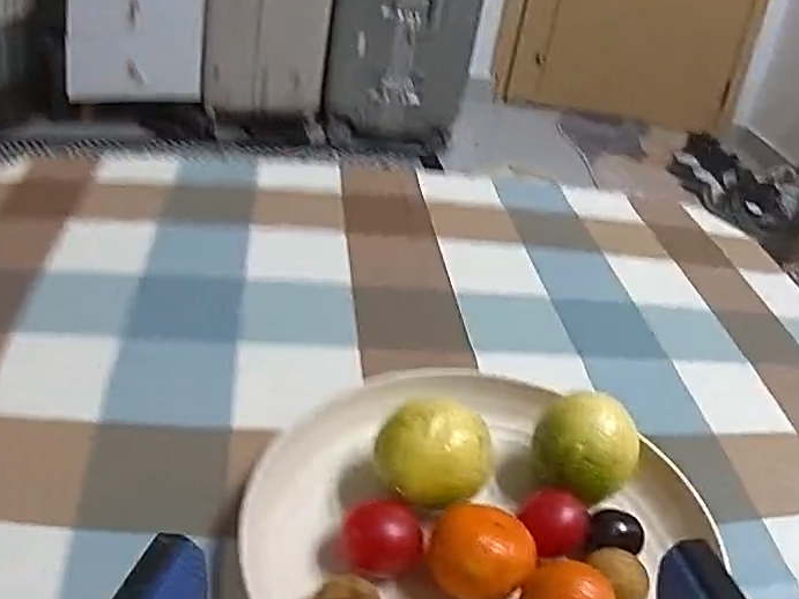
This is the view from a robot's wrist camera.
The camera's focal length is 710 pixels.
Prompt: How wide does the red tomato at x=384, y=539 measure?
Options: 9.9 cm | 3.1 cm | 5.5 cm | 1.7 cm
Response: 3.1 cm

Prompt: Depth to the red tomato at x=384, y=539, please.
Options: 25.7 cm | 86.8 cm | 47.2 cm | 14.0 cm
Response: 25.7 cm

